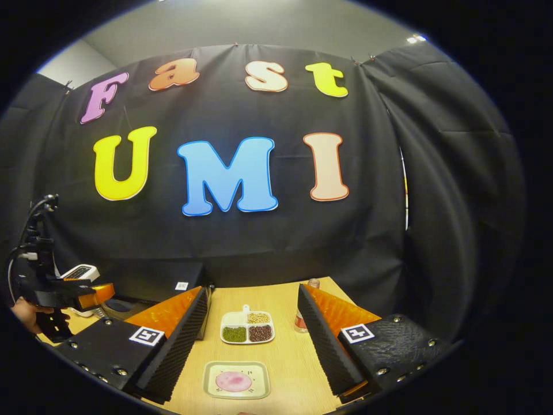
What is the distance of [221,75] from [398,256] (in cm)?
122.3

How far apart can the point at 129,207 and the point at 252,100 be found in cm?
66.6

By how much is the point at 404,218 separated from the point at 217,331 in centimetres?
91.7

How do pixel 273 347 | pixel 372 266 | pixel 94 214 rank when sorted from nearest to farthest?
pixel 273 347 → pixel 94 214 → pixel 372 266

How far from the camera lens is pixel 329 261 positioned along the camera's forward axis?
28.27 inches

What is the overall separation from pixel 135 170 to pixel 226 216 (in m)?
0.401

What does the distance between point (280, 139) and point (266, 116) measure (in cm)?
11.9

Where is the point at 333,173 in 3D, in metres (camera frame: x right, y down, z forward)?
(0.223, -0.148, 0.671)

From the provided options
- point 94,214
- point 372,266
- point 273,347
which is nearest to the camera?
point 273,347

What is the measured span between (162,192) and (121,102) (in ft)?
1.852

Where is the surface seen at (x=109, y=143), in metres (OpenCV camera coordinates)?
(-0.656, -0.306, 0.459)

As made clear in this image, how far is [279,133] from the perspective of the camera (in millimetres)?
621

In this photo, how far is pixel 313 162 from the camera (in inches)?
25.77

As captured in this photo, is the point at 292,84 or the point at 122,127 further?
the point at 292,84

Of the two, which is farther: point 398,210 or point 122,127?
point 398,210

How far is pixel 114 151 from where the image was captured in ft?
1.561

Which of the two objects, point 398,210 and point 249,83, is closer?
point 249,83

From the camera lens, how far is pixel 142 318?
0.069 m

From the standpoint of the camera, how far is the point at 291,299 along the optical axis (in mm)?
588

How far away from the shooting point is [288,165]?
0.637 m

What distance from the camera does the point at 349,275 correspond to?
0.719 m

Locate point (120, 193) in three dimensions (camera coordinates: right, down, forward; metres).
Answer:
(-0.578, -0.063, 0.503)

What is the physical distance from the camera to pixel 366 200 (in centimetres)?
70.6
